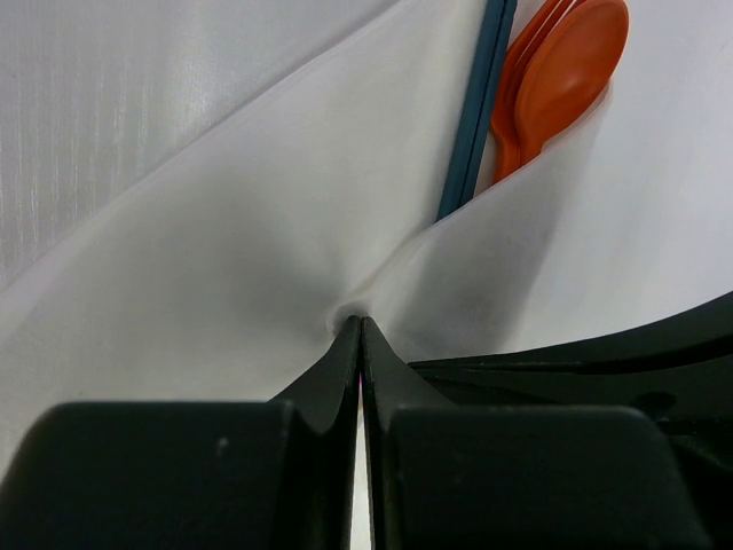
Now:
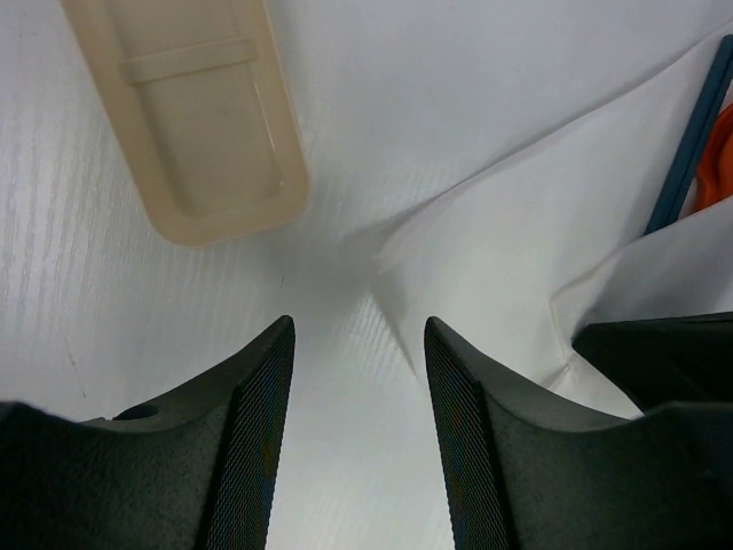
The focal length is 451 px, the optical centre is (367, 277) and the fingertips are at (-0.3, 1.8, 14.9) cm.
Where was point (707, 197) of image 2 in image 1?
[506, 162]
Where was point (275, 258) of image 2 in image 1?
out of view
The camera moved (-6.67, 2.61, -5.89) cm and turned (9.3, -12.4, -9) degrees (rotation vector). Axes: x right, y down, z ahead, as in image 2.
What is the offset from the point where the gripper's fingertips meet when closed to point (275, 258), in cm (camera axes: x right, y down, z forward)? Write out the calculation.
In image 1: out of view, so can't triangulate
Estimated depth ≈ 16.2 cm
Right of the camera = (x − centre x) × depth ÷ focal length = (275 − 367) × 16.2 ÷ 451 = -3.3 cm
Down from the camera = (y − centre y) × depth ÷ focal length = (258 − 277) × 16.2 ÷ 451 = -0.7 cm
From the fingertips = (right, down, depth) − fingertips = (-3.3, -0.7, 16.2) − (-0.3, 1.8, 14.9) = (-3.0, -2.5, 1.3) cm
Would closing now pinch that exact spot? no
